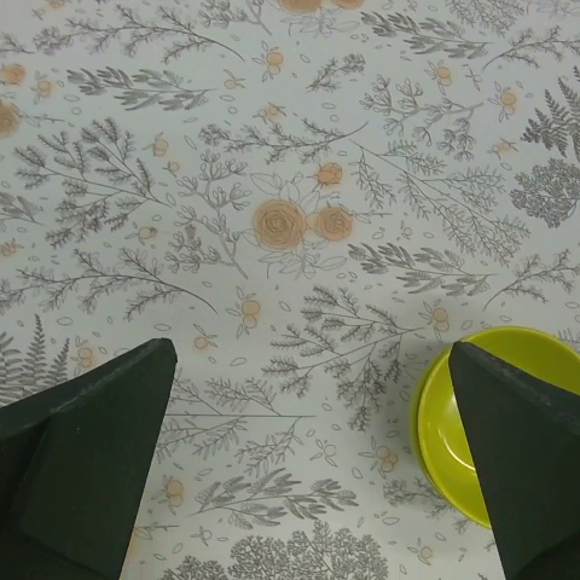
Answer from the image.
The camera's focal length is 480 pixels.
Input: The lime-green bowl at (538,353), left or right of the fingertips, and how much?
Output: Right: 13.6 cm.
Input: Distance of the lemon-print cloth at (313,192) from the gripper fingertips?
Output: 23.1 cm.
